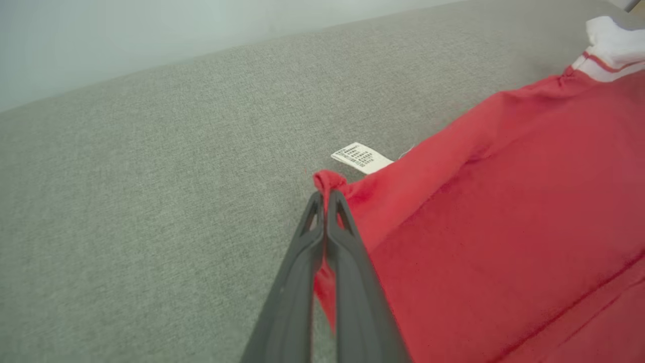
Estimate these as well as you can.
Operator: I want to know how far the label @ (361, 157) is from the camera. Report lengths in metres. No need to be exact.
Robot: It's 0.17 m away.
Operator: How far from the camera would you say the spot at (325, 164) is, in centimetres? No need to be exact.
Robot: 17 cm or so.
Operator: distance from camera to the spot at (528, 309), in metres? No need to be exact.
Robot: 0.13 m or so.
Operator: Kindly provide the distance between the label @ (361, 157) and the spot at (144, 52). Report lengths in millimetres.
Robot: They're about 362 mm apart.
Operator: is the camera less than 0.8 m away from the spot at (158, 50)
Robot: Yep
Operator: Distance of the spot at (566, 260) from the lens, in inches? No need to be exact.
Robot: The spot at (566, 260) sits about 6 in away.
